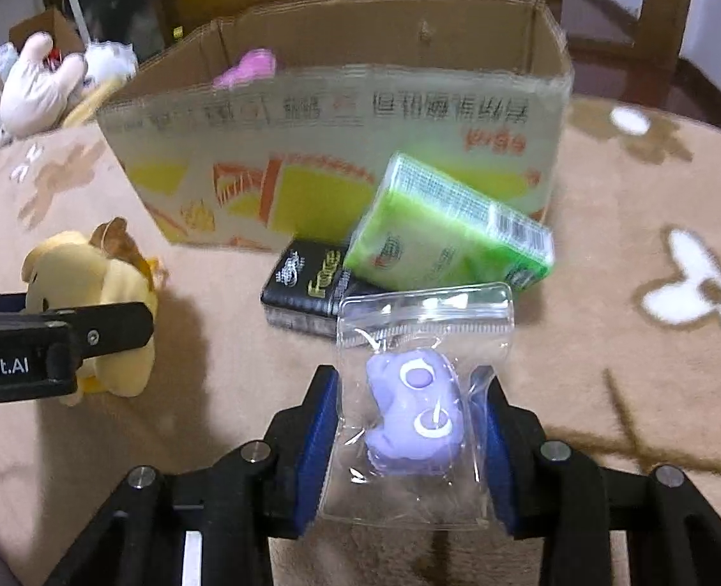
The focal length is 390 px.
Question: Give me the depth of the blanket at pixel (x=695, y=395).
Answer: 0.133 metres

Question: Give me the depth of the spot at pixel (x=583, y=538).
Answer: 0.047 metres

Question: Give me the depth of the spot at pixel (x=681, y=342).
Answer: 0.150 metres

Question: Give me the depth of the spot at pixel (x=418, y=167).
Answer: 0.145 metres

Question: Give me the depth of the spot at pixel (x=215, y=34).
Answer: 0.246 metres

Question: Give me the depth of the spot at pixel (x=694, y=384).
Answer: 0.136 metres

